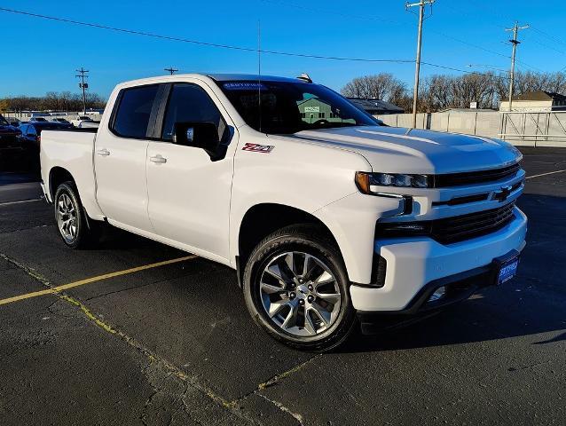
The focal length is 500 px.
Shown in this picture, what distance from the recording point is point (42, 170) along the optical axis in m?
6.42

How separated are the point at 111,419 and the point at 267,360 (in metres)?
1.04

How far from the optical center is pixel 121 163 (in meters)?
4.76

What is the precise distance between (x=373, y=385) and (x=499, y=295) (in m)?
2.05

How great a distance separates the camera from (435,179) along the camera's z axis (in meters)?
2.92

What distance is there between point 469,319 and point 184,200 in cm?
248

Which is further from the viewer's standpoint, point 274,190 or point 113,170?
point 113,170

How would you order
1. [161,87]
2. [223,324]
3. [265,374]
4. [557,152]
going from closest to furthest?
[265,374] → [223,324] → [161,87] → [557,152]

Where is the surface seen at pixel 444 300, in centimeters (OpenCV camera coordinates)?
(101, 54, 309)

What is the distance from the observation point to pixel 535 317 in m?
3.99

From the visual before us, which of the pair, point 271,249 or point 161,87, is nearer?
point 271,249

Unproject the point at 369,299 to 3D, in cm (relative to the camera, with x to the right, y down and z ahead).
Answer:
(51, 51, 295)

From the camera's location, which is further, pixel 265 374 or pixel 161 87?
pixel 161 87

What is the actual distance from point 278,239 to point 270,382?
3.03 feet

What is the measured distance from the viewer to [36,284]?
4742mm

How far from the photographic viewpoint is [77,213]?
5.62 meters

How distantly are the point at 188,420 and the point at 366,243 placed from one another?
4.52 feet

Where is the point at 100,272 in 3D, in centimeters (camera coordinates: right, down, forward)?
(-186, 60, 508)

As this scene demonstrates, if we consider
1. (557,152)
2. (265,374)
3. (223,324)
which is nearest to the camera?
(265,374)

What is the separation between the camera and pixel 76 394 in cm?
288

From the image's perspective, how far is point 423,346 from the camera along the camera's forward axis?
3498mm

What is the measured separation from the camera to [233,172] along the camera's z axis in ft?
11.9

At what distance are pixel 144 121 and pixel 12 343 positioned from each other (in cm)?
226
